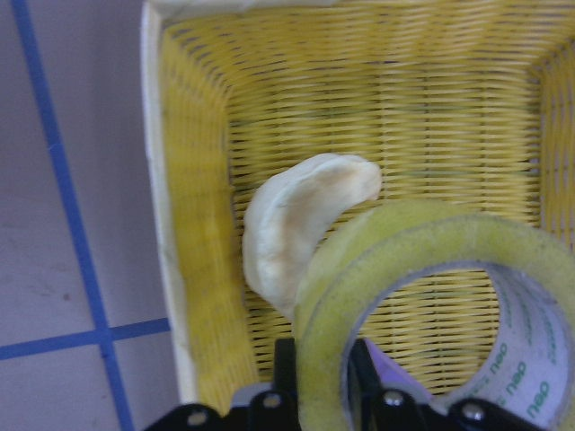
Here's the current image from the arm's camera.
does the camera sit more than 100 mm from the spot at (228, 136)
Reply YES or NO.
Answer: YES
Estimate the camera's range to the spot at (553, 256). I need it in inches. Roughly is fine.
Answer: That's 5 in.
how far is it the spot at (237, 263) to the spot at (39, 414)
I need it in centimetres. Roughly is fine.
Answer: I'd say 18 cm.
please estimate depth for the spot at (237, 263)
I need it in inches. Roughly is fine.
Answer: Close to 11 in.
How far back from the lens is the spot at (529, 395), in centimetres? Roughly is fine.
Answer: The depth is 15 cm.
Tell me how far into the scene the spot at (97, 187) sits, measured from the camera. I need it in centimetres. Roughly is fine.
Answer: 28 cm.
